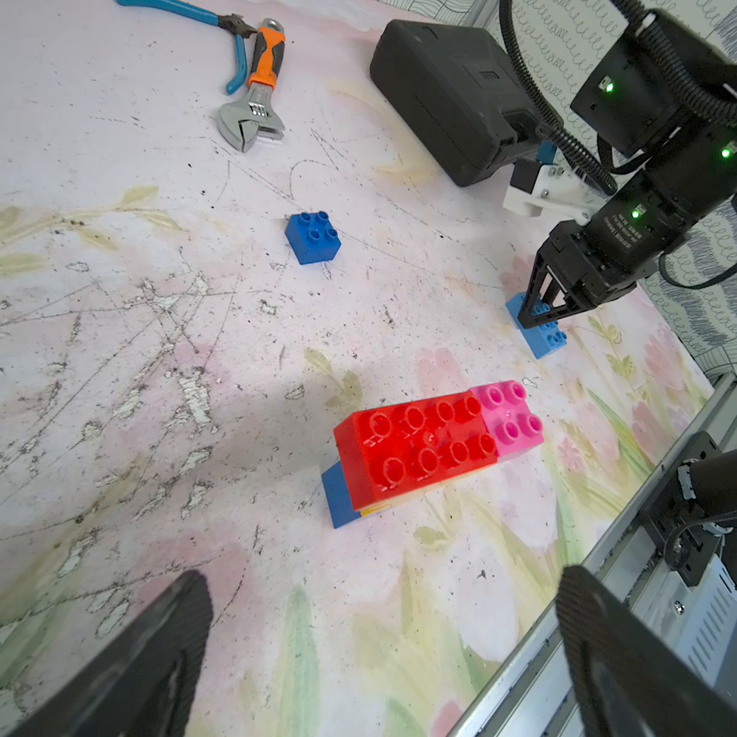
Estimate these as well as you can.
- If the only one of the red toy block near (414,443) and the blue square lego brick near (312,236) left unmoved is the one nearest the lens, is the blue square lego brick near (312,236) left unmoved?
- no
- With two side-by-side cameras at this spot, which would have the bigger pixel offset between views: the red toy block near (414,443) or the blue square lego brick near (312,236)?
- the red toy block
- Swiping the blue square lego brick near (312,236) toward the gripper: left or right, from the camera's view?
- right
- Cutting the photo along a vertical line between the pink brick near (513,425) and the blue square lego brick near (312,236), which half, right or left, would the blue square lego brick near (312,236) end up in?
- left
- If the robot kept only the right half of the image, would the pink brick near (513,425) still be visible?
- yes
- Suppose the picture is drawn on a screen starting at its bottom row. Which shows up first, the pink brick near (513,425) or the blue square lego brick near (312,236)?
- the pink brick
